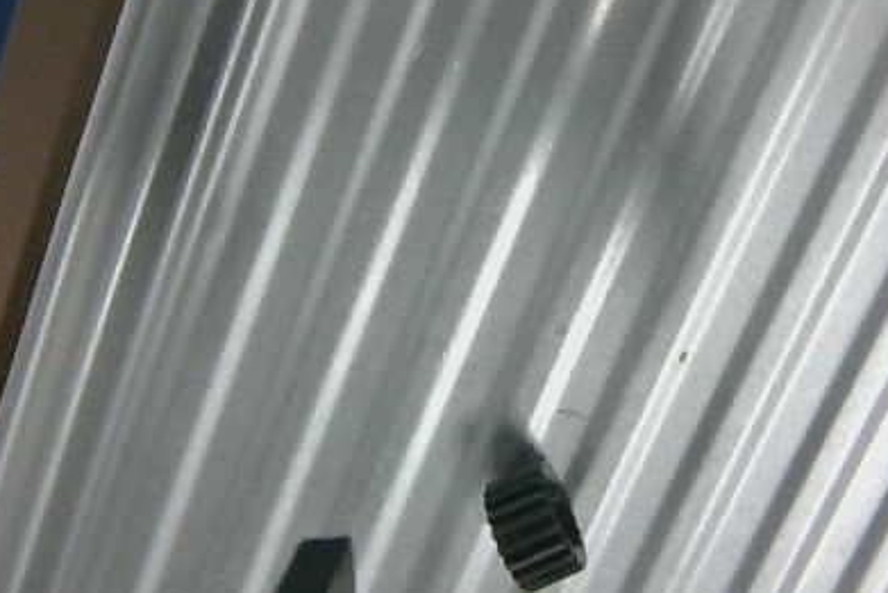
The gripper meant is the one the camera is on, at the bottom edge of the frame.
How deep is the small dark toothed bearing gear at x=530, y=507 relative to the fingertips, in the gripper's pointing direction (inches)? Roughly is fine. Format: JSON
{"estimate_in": 1}
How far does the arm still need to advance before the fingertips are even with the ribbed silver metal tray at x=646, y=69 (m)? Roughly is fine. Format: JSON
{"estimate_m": 0.04}
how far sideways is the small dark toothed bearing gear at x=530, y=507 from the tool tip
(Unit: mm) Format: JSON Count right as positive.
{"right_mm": -17}
